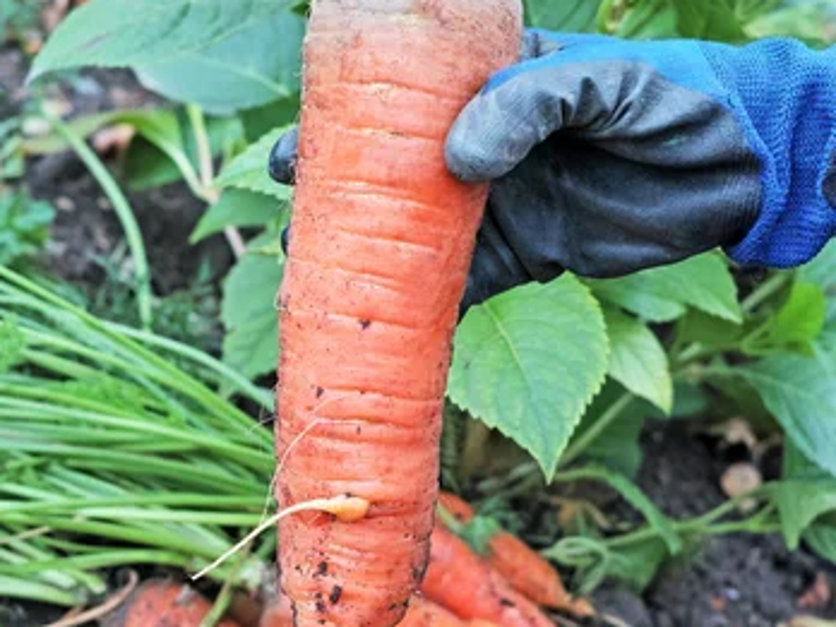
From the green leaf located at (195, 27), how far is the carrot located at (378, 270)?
Approx. 211 mm

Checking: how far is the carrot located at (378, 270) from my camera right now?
Approx. 655 mm

